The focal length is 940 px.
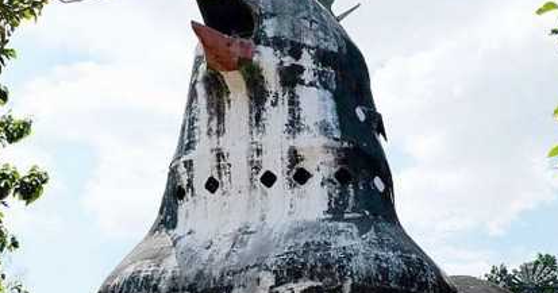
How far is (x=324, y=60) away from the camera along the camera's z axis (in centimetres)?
871

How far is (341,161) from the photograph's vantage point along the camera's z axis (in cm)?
819

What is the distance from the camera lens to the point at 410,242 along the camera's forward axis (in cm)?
810

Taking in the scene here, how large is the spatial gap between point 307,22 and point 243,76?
0.87 meters

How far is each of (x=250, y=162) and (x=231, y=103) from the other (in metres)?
0.65

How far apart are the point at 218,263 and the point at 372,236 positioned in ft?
4.20

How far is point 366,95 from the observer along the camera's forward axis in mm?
9024

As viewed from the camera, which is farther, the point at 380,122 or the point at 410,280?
the point at 380,122

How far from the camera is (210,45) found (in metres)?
8.21

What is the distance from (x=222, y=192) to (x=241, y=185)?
0.61 ft

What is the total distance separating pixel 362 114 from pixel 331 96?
15.4 inches

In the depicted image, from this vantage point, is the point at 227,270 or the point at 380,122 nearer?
the point at 227,270

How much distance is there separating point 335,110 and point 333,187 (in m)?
0.81

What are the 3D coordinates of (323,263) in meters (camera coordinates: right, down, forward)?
(0.35, 0.92, 7.34)

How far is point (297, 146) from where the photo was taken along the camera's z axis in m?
8.19

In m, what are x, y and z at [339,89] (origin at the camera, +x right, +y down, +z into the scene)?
(0.57, -0.53, 8.68)

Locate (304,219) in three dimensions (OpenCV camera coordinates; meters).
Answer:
(0.22, 0.61, 7.88)

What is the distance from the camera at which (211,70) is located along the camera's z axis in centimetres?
855

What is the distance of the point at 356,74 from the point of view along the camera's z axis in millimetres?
8967

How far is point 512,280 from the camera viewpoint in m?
30.2
